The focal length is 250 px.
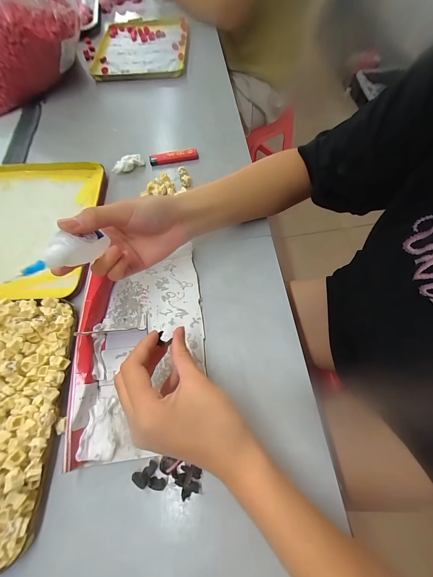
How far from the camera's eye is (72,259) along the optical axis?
0.199m

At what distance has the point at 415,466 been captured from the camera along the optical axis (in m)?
0.337

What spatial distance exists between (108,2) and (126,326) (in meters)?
0.952

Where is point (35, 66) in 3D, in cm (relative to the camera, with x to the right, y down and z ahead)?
(-32.6, -40.1, 44.5)

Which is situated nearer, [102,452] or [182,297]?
[102,452]

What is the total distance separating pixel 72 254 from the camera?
7.83 inches

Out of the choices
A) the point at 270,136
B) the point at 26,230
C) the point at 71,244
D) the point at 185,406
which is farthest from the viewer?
the point at 270,136

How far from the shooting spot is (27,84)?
46.8cm

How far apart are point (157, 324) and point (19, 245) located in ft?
0.825

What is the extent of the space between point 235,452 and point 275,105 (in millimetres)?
1039

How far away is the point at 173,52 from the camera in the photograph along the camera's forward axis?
21.87 inches

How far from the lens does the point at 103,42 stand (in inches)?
23.37

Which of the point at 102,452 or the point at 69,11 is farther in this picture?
the point at 69,11

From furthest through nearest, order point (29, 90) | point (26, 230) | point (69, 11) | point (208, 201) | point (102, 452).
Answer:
point (29, 90), point (69, 11), point (26, 230), point (208, 201), point (102, 452)

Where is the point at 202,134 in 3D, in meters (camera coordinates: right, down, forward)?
(-0.038, -0.418, 0.667)

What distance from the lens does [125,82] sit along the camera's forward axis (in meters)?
0.505

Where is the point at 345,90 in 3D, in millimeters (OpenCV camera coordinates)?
(860, -1323, 1650)

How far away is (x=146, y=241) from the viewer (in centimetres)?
26.5

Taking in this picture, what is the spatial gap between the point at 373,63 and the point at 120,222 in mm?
2249

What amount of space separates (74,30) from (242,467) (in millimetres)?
678

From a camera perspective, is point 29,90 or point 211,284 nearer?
point 211,284

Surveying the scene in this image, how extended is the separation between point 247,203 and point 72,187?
0.912 feet

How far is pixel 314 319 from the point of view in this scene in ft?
1.529
